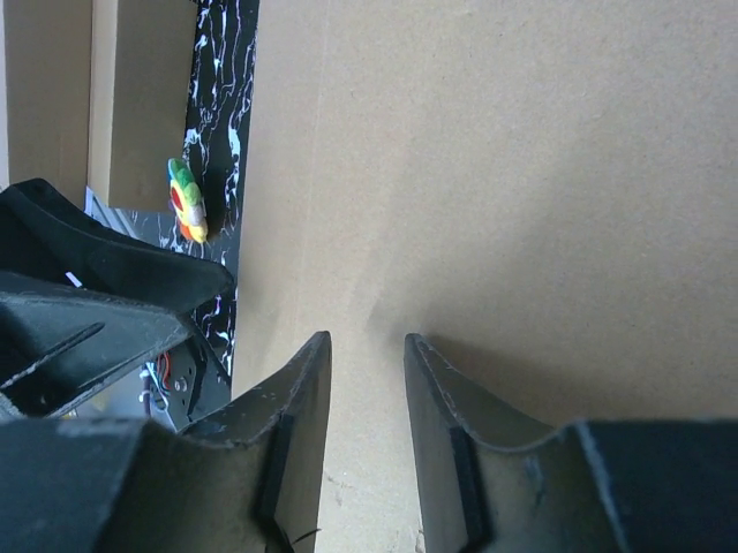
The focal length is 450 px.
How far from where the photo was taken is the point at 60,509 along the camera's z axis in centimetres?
3.0

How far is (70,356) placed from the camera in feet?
0.63

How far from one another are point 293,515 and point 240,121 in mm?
319

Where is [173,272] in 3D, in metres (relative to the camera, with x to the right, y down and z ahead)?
(-0.107, -0.005, 0.242)

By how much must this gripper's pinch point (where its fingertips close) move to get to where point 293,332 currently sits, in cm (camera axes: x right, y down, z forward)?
(-3.3, 0.3, 4.7)

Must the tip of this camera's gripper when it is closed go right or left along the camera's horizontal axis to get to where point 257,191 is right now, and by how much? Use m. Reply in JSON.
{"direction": "left", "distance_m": 0.052}

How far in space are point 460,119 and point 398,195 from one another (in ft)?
0.10

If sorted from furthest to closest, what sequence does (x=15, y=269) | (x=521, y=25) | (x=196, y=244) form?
(x=196, y=244)
(x=15, y=269)
(x=521, y=25)

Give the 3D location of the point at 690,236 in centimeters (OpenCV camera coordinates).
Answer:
(6.3, -0.9, 8.9)

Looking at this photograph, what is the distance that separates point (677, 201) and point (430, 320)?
0.236ft

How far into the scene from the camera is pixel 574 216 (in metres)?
0.11

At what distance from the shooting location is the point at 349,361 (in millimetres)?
167

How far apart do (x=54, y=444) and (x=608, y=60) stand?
0.380ft

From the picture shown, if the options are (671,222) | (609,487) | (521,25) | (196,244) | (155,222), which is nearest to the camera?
(609,487)

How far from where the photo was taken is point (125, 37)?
1.143 ft

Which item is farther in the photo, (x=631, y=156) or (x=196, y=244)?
(x=196, y=244)

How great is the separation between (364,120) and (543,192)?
0.231 feet

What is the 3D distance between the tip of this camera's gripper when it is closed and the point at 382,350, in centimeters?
0.9

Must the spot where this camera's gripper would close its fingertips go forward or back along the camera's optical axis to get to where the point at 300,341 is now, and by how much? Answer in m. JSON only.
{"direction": "forward", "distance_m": 0.043}

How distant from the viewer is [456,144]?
0.425 feet

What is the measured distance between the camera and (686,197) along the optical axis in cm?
9.0

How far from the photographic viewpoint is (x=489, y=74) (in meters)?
0.12

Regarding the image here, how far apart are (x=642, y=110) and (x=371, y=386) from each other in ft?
0.37

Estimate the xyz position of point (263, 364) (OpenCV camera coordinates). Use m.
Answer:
(-0.053, 0.040, 0.216)

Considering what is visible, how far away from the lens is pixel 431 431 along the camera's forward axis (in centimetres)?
8.6

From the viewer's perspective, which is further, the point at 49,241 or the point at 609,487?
the point at 49,241

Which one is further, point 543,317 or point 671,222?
point 543,317
